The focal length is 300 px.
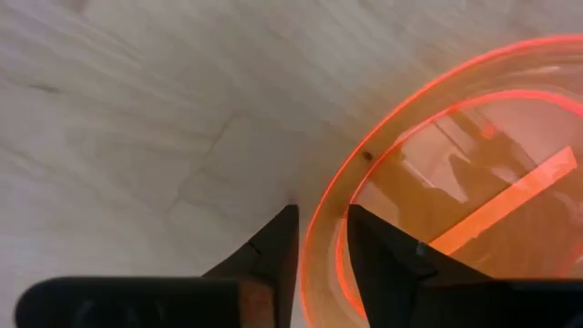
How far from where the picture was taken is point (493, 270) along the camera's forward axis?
14.6 centimetres

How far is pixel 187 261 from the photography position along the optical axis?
12.1 cm

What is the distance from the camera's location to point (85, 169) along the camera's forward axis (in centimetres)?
10.0

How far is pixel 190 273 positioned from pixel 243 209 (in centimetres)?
3.9

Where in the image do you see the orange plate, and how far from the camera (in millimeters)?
(455, 183), 128 millimeters

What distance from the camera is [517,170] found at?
130 mm

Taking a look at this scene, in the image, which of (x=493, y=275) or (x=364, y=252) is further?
(x=493, y=275)

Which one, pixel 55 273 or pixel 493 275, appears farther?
pixel 493 275

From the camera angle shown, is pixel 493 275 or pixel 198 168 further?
pixel 493 275

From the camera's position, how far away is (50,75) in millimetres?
87

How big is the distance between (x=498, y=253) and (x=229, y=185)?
5.27 inches

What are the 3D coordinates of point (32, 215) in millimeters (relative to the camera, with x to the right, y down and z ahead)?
(-92, 18, 104)

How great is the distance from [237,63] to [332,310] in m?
0.124

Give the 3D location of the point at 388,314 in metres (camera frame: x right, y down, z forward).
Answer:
(0.023, 0.036, 0.071)

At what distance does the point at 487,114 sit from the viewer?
119 mm

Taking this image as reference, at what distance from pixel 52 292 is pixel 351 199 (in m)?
0.104

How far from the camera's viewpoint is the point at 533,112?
12.1 centimetres

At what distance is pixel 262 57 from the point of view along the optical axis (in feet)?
0.308
